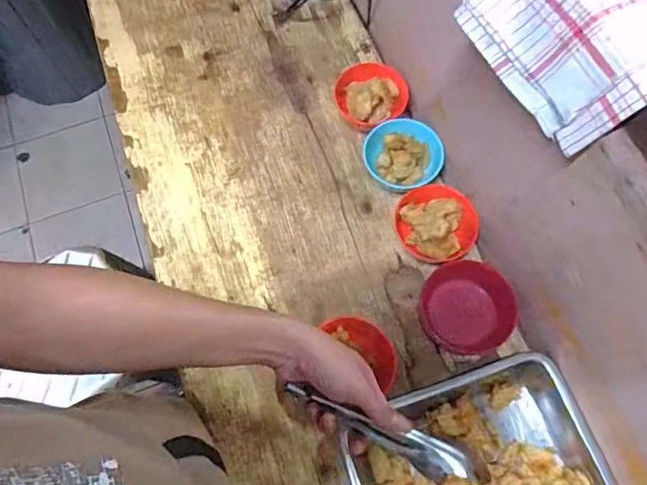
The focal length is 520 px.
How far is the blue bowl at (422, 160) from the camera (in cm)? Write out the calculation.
Opposite edges: (361, 155), (445, 155)
Real span ~ 12.2 cm
Apparent span = 445 - 361 = 84 px
Distance from the camera = focal length * real span / apparent span = 520 * 12.2 / 84 = 75.5 cm
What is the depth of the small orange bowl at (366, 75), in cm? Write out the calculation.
Opposite edges: (332, 96), (410, 96)
Real span ~ 12.0 cm
Apparent span = 410 - 332 = 78 px
Distance from the camera = focal length * real span / apparent span = 520 * 12.0 / 78 = 80.0 cm
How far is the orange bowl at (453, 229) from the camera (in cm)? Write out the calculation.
Opposite edges: (392, 224), (479, 224)
Real span ~ 12.0 cm
Apparent span = 479 - 392 = 87 px
Distance from the camera = focal length * real span / apparent span = 520 * 12.0 / 87 = 71.7 cm
